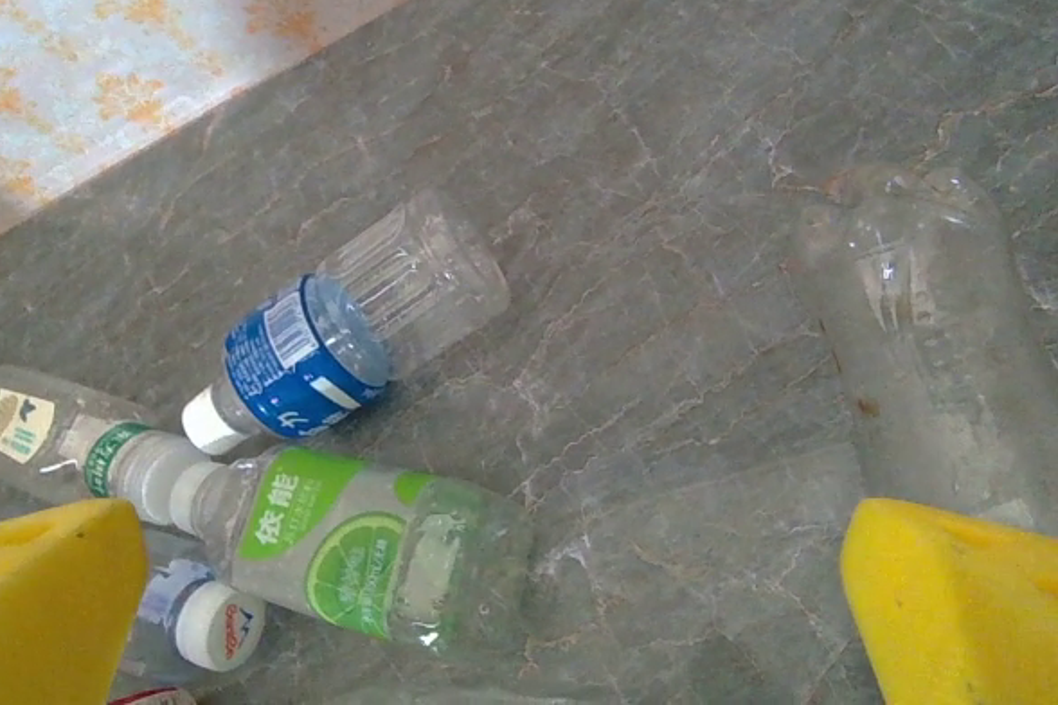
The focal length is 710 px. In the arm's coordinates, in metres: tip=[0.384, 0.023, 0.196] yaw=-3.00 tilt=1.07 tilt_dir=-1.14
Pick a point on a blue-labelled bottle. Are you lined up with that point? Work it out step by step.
Blue-labelled bottle: at (405, 290)
Going straight down, the gripper lands at: (746, 623)
Offset right in the image ≈ -0.102 m
Offset up in the image ≈ 0.123 m
Image right, in the arm's axes = (cos(yaw), sin(yaw)) = (cos(-3.00), sin(-3.00)) = (-0.990, -0.141)
Image up, in the arm's axes = (-sin(yaw), cos(yaw)) = (0.141, -0.990)
Move = offset right × image right + offset up × image up = -0.102 × (-0.990, -0.141) + 0.123 × (0.141, -0.990) = (0.118, -0.107) m
New position = tip + move = (0.384, 0.023) + (0.118, -0.107) = (0.502, -0.084) m
Length of the move = √(0.118² + (-0.107)²) = 0.159 m
Lined up (within 0.02 m)? 0.159 ≥ 0.02, so no
